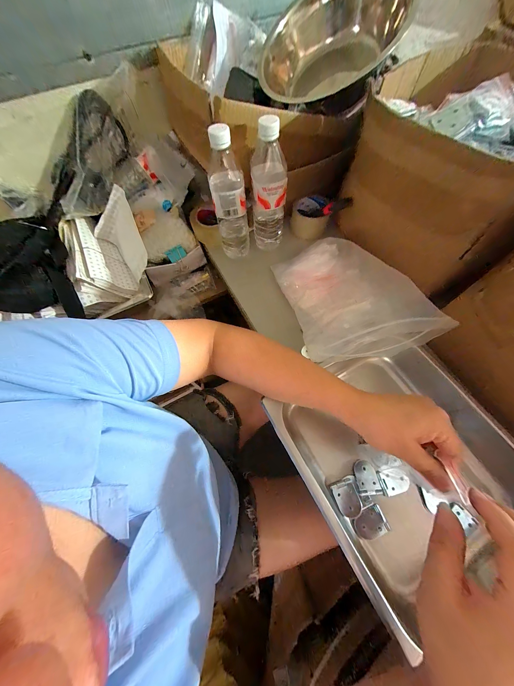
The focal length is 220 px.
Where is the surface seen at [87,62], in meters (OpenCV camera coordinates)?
(-0.349, -0.576, 0.445)

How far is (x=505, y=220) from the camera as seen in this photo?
0.914 ft

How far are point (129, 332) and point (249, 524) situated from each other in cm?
43.7

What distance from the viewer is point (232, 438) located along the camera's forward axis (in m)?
0.520

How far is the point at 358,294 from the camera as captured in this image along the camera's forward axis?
1.251ft

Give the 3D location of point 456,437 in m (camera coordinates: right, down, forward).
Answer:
(0.191, 0.091, 0.207)

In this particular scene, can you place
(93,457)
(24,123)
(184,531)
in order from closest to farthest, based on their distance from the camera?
(93,457)
(184,531)
(24,123)

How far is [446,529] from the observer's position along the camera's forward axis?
180mm

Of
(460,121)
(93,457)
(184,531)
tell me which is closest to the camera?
(93,457)

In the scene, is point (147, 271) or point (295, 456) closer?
point (295, 456)

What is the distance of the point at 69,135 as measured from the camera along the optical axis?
48.8 centimetres

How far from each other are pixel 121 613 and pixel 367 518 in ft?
0.964

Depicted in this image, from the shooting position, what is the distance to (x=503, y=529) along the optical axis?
15.7 cm

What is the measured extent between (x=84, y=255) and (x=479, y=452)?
794mm

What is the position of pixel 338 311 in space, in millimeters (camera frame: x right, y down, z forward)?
(148, -57, 395)

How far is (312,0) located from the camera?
384 millimetres

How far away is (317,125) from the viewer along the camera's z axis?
40.0cm

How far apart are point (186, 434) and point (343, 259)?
394 mm

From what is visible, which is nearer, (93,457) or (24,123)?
(93,457)

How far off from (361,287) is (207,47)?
54.9cm

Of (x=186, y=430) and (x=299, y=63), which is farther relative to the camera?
(x=299, y=63)

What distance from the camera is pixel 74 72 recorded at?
485 mm
